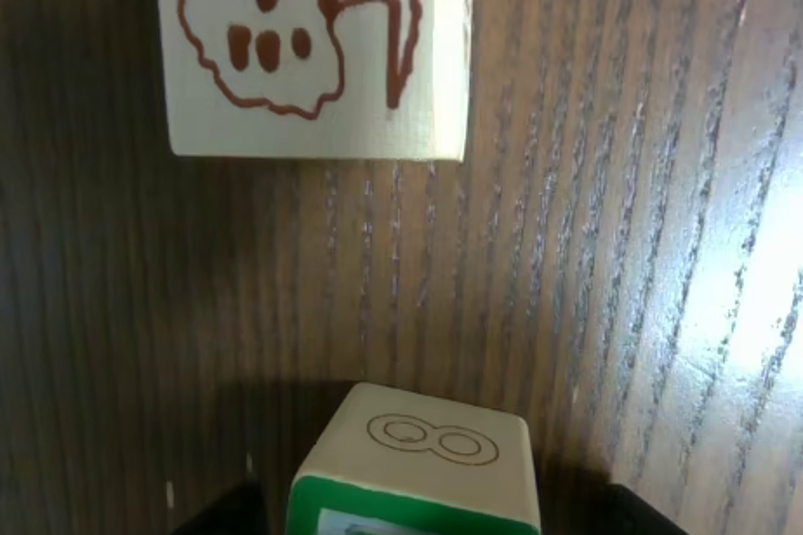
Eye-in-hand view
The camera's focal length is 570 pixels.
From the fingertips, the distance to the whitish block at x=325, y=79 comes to 7.0 cm.
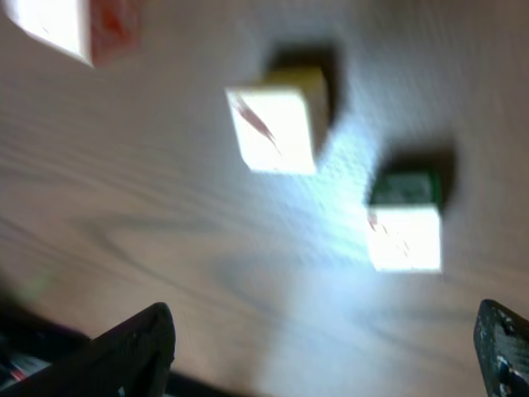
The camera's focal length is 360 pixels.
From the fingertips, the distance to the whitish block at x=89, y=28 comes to 13.6 cm.
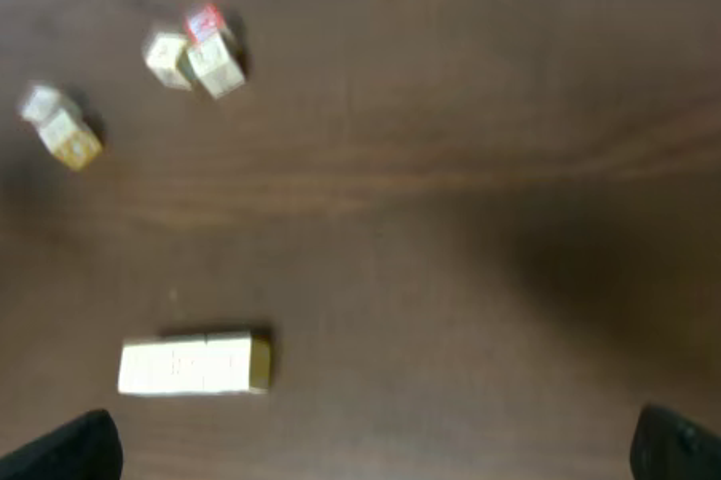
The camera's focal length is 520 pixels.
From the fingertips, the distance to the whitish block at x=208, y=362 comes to 23.9 cm.
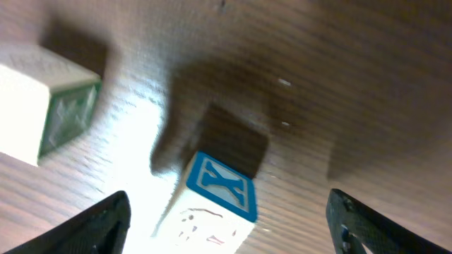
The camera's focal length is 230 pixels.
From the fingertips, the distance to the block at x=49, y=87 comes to 7.6 cm.
